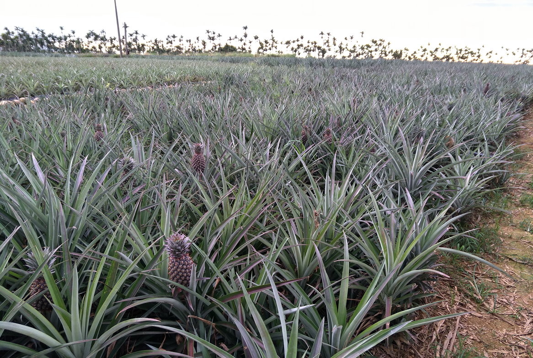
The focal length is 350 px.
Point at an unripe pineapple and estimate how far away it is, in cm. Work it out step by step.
Position in the image: (39, 282)
Edge pixels: (41, 312), (44, 248)
Apparent span = √((44 - 41)² + (312 - 248)²) = 64 px
Real span ≈ 21.1 cm
Distance = focal length · real span / apparent span = 350 · 21.1 / 64 = 115.4 cm
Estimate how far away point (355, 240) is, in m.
1.59
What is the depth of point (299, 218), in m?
1.61
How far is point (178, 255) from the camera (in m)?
1.16
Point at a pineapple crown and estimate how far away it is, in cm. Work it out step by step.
Position in the image: (34, 262)
Edge pixels: (25, 263), (55, 257)
Apparent span = √((55 - 25)² + (263 - 257)²) = 31 px
Real span ≈ 9.9 cm
Distance = focal length · real span / apparent span = 350 · 9.9 / 31 = 111.8 cm
